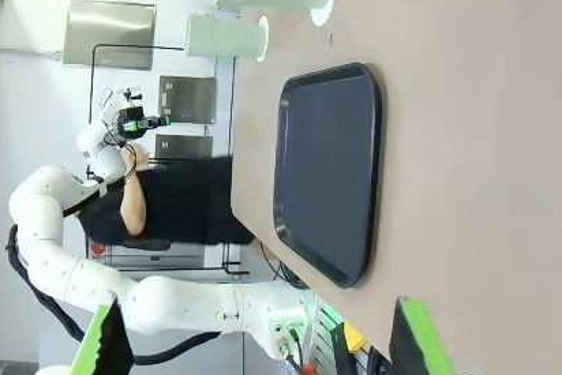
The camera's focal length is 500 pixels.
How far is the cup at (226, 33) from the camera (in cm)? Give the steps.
Actual size ≈ 7.4 cm
Edges: (226, 57), (227, 20)
Size in pixels = √((227 - 226)² + (57 - 20)²) = 37 px
Distance from the camera = focal length · actual size / size in pixels = 500 · 7.4 / 37 = 100.0 cm
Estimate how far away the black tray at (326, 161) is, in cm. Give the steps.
Actual size ≈ 26.4 cm
Edges: (320, 270), (333, 69)
Size in pixels = √((333 - 320)² + (270 - 69)²) = 201 px
Distance from the camera = focal length · actual size / size in pixels = 500 · 26.4 / 201 = 65.7 cm
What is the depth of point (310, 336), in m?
1.04
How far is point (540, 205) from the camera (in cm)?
29.5
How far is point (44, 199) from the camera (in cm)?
108.4
